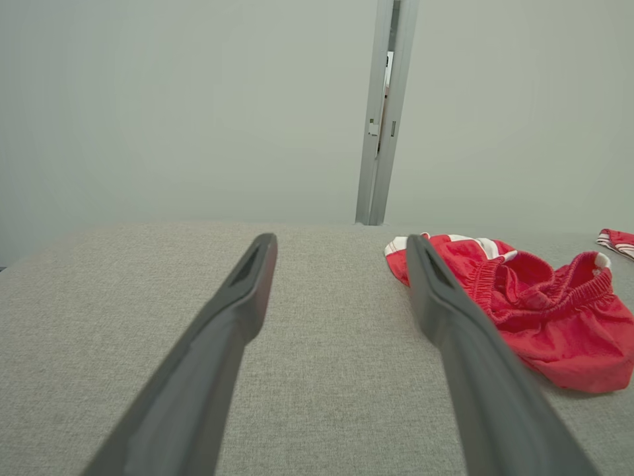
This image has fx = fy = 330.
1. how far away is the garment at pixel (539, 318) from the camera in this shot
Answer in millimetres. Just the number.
263
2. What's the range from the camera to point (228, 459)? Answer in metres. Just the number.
0.210
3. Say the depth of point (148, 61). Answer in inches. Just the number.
26.4
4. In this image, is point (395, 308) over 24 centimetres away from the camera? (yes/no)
Yes
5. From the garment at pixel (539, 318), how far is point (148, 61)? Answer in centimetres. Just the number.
81.2
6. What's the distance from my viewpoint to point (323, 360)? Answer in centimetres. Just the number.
27.4
